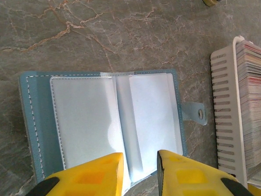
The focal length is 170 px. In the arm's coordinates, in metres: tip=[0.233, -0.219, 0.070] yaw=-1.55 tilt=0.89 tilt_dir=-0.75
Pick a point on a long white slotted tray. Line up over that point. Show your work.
Long white slotted tray: pixel (226, 113)
Going straight down, the gripper lands at: (98, 148)
Offset right in the picture ≈ 0.181 m
Offset up in the picture ≈ 0.029 m
Picture right, in the arm's axes = (cos(yaw), sin(yaw)) = (cos(-1.55), sin(-1.55)) = (0.021, -1.000)
Picture up, in the arm's axes = (-sin(yaw), cos(yaw)) = (1.000, 0.021)
Move = offset right × picture right + offset up × picture up = 0.181 × (0.021, -1.000) + 0.029 × (1.000, 0.021) = (0.033, -0.180) m
New position = tip + move = (0.233, -0.219) + (0.033, -0.180) = (0.266, -0.399) m
Distance to move = √(0.033² + (-0.180)²) = 0.183 m
Lined up before moving (within 0.02 m)? 0.183 ≥ 0.02, so no
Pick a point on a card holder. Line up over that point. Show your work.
Card holder: pixel (105, 117)
Going straight down, the gripper lands at: (98, 148)
Offset right in the picture ≈ 0.005 m
Offset up in the picture ≈ 0.024 m
Picture right, in the arm's axes = (cos(yaw), sin(yaw)) = (cos(-1.55), sin(-1.55)) = (0.021, -1.000)
Picture up, in the arm's axes = (-sin(yaw), cos(yaw)) = (1.000, 0.021)
Move = offset right × picture right + offset up × picture up = 0.005 × (0.021, -1.000) + 0.024 × (1.000, 0.021) = (0.024, -0.004) m
New position = tip + move = (0.233, -0.219) + (0.024, -0.004) = (0.257, -0.223) m
Distance to move = √(0.024² + (-0.004)²) = 0.024 m
Lined up before moving (within 0.02 m)? 0.024 ≥ 0.02, so no
